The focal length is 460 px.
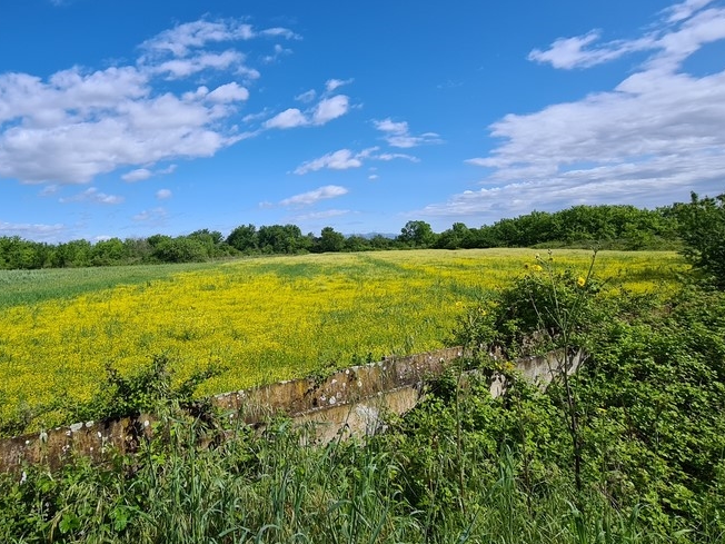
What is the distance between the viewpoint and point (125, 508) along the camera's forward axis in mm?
2952

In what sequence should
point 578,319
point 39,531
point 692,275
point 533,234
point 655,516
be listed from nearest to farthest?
point 39,531 < point 655,516 < point 578,319 < point 692,275 < point 533,234

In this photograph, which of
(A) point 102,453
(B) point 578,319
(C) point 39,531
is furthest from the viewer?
(B) point 578,319

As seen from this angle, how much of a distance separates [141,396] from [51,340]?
36.2ft

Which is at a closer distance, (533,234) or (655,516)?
(655,516)

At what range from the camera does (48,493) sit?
116 inches

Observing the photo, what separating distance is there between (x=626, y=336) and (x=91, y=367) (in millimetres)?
10020

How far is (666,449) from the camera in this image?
5322 millimetres

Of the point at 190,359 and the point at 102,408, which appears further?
the point at 190,359

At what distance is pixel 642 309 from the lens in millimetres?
8978

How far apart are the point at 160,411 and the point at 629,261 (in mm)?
31979

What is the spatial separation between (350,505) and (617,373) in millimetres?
4981

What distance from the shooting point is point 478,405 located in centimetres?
530

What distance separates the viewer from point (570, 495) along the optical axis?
423 cm

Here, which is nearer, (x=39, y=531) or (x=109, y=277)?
(x=39, y=531)

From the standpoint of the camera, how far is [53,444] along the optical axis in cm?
337

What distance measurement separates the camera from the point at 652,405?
6.04 metres

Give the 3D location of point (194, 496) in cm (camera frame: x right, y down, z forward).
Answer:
(-107, 137, 287)

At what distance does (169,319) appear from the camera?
15073 millimetres

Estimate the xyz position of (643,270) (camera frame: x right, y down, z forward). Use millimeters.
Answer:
(12887, -305, 24517)

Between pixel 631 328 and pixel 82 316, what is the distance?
662 inches

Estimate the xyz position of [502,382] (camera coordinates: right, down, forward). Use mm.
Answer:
(1671, 1345, 6459)

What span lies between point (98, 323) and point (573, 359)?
14.1 meters
